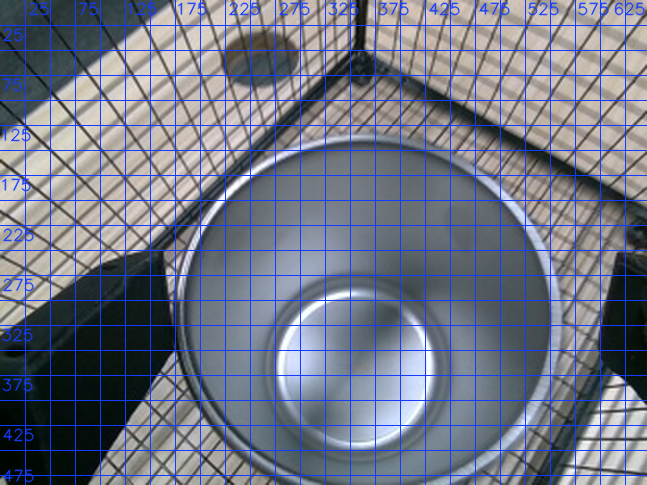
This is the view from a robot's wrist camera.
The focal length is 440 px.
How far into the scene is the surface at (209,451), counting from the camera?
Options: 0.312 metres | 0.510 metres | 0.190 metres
0.190 metres
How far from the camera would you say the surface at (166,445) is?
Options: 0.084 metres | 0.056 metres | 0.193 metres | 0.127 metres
0.193 metres
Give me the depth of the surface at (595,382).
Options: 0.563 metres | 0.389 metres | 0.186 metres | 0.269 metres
0.186 metres
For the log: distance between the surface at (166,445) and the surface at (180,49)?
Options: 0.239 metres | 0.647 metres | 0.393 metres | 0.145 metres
0.239 metres
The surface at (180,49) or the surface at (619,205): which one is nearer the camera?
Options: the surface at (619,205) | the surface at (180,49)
the surface at (619,205)
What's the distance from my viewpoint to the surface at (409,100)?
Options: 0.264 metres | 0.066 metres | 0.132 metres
0.264 metres
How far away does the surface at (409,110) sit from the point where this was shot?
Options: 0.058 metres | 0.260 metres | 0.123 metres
0.260 metres
